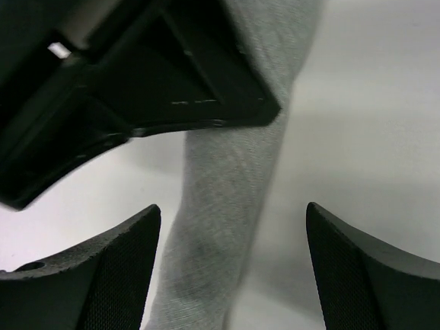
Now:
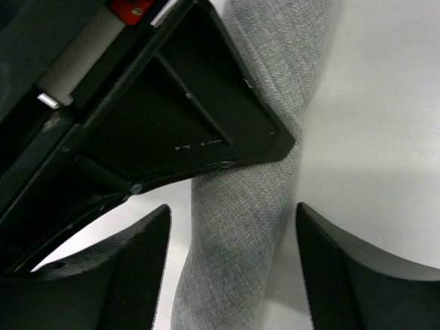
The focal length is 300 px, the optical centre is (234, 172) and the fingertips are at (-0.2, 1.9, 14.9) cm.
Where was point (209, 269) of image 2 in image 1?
[198, 219]
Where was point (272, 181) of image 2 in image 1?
[259, 144]
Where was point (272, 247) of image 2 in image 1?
[256, 203]
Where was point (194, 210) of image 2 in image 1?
[186, 166]
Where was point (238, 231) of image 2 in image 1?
[226, 186]
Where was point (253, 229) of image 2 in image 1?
[239, 185]
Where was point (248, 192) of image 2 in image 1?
[236, 151]
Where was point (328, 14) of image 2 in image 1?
out of view
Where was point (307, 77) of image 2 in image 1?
[295, 49]
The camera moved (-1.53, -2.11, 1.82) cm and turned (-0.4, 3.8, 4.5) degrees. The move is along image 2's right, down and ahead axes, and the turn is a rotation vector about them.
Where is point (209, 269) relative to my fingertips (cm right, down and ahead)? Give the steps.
Match in image 1: (198, 219)
Lens distortion: small
With the camera's turn undone = (198, 219) rotated by (0.4, -3.8, -4.5) degrees = (181, 221)
Disparity in y = 221 - 269 = -48 px
Pixels from centre = 221 - 172 = 49 px
Depth = (focal length * move down - pixels from centre * move ahead) / disparity = (300 * (-2.11) - 49 * 1.82) / (-48) = (-633 - 89.18) / (-48) = -722.18 / (-48) = 15.0 cm
Right of the camera = (x - centre x) * depth / focal length = (209 - 234) * 15.0 / 300 = -1.2 cm
Down from the camera = (y - centre y) * depth / focal length = (269 - 172) * 15.0 / 300 = 4.8 cm
From the fingertips = (right, down, depth) - fingertips = (-1.2, 4.8, 15.0) - (-0.2, 1.9, 14.9) = (-1.0, 2.9, 0.1) cm
Between the fingers? no
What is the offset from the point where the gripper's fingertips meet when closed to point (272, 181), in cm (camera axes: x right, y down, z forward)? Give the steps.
Match in image 1: (259, 144)
Lens distortion: small
With the camera's turn undone = (259, 144) rotated by (0.4, -3.8, -4.5) degrees = (237, 141)
Disparity in y = 141 - 181 = -40 px
Pixels from centre = 141 - 172 = -31 px
Depth = (focal length * move down - pixels from centre * move ahead) / disparity = (300 * (-2.11) - (-31) * 1.82) / (-40) = (-633 - (-56.42)) / (-40) = -576.58 / (-40) = 14.4 cm
Right of the camera = (x - centre x) * depth / focal length = (272 - 234) * 14.4 / 300 = 1.8 cm
Down from the camera = (y - centre y) * depth / focal length = (181 - 172) * 14.4 / 300 = 0.4 cm
From the fingertips = (right, down, depth) - fingertips = (1.8, 0.4, 14.4) - (-0.2, 1.9, 14.9) = (2.0, -1.5, -0.5) cm
Between the fingers? maybe
